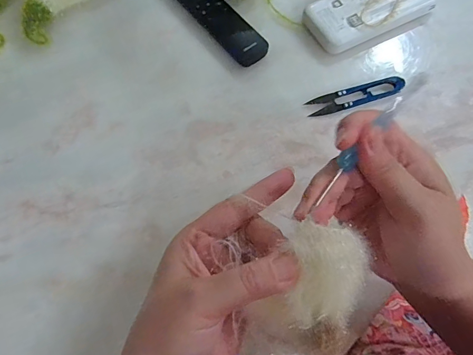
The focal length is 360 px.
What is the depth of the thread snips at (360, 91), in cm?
36.9
